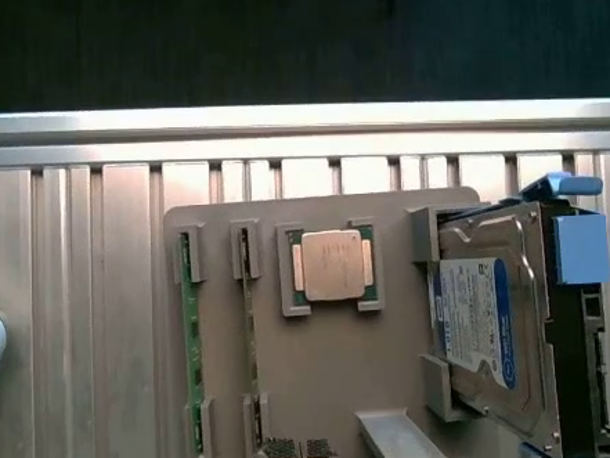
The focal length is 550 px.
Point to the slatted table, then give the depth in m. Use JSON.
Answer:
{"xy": [40, 266], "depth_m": 0.350}

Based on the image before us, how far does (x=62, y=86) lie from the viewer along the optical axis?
3.872 ft

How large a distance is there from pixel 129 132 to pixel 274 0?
992 mm

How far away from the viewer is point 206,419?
1.069 feet

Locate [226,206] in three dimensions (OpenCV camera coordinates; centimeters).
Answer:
(-5.2, -1.4, 35.6)

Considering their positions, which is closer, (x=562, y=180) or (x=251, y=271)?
(x=562, y=180)

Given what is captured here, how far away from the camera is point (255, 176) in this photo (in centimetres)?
36.5

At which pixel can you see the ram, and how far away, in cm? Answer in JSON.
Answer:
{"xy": [251, 334], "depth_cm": 33.8}

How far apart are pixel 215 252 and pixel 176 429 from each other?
0.12m

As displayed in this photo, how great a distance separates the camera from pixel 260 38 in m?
1.23

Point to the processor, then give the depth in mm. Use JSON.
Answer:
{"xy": [334, 263], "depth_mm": 342}

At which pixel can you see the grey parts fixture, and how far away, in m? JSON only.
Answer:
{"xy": [383, 385], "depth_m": 0.354}

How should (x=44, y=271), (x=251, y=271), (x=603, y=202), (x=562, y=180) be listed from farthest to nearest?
(x=603, y=202) → (x=44, y=271) → (x=251, y=271) → (x=562, y=180)

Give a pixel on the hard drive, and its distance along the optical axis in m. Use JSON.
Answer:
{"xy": [497, 334], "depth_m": 0.256}

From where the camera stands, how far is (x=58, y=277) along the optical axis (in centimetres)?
35.1

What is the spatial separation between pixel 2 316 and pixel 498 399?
0.932 ft

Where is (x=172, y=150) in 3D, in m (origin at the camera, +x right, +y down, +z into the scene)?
(-0.089, -0.053, 0.362)

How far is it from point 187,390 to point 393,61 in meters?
1.06

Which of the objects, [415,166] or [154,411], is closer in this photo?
[154,411]

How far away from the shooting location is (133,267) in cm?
35.4

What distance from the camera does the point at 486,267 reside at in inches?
10.40

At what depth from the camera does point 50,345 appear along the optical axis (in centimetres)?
34.7
